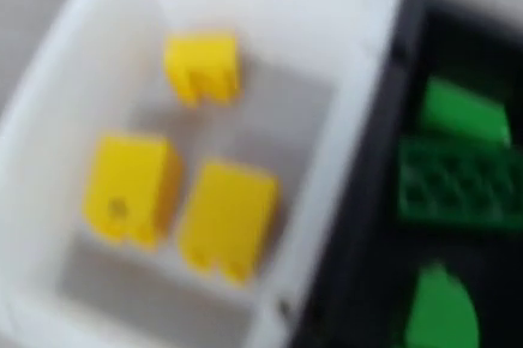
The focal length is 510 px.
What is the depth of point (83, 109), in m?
0.203
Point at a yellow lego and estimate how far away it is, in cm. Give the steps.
Pixel: (229, 210)
Opposite edges: (210, 271), (244, 167)
Size in pixels = sqrt((244 - 210)^2 + (271 - 167)^2) = 109 px
Actual size: about 4.3 cm
Depth = focal length * actual size / size in pixels = 510 * 4.3 / 109 = 20.1 cm
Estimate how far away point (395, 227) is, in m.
0.217
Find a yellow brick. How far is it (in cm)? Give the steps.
Pixel: (199, 60)
Opposite edges: (166, 72), (238, 67)
Size in pixels = sqrt((238 - 166)^2 + (72 - 67)^2) = 72 px
Actual size: about 3.2 cm
Depth = focal length * actual size / size in pixels = 510 * 3.2 / 72 = 22.7 cm
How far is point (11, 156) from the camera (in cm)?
16.8
